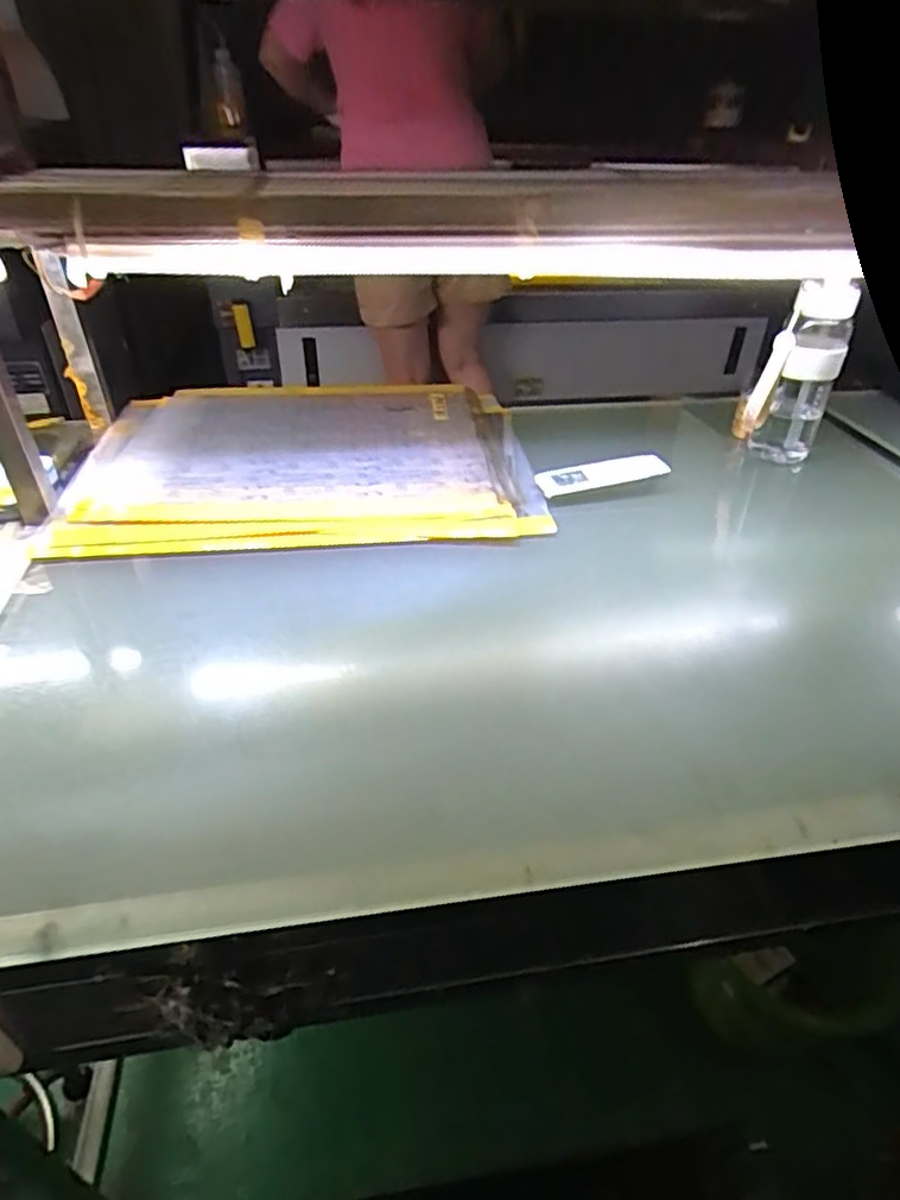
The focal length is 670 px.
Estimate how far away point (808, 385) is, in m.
0.811
